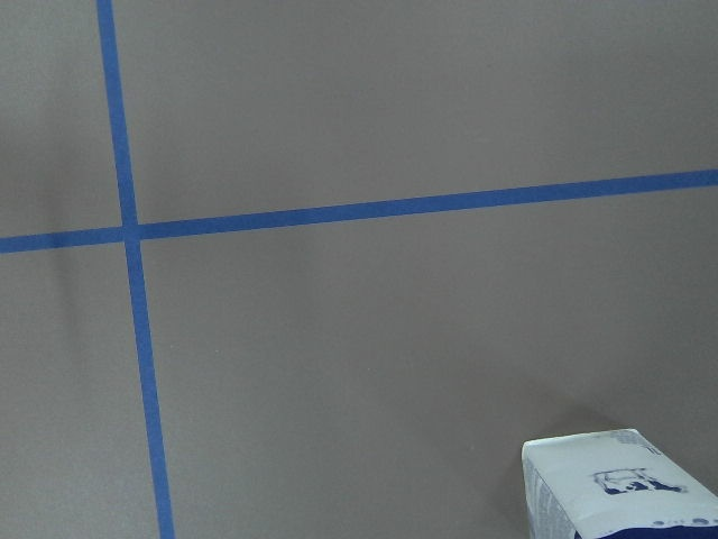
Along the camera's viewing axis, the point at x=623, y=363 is 0.333 metres out.
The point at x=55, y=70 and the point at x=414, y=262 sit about 0.260 metres from each other.
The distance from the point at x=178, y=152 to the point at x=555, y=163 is 0.238 metres.
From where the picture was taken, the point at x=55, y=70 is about 0.333 metres away.
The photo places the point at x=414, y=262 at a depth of 0.333 metres.
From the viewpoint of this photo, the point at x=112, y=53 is 0.331 metres away.
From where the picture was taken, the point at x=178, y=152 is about 0.334 metres away.
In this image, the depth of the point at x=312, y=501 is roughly 0.346 metres.
